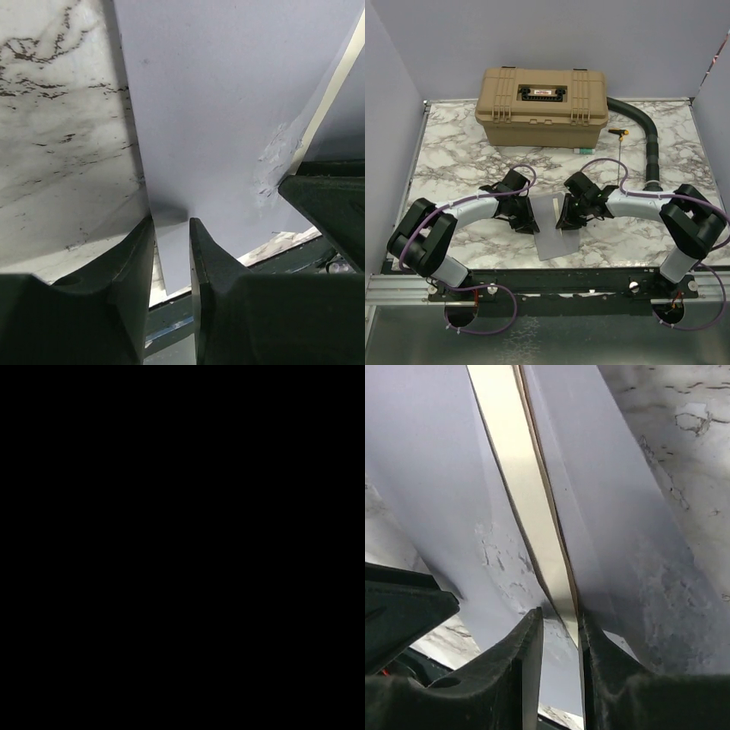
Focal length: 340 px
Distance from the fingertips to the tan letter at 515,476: 6.4 centimetres.
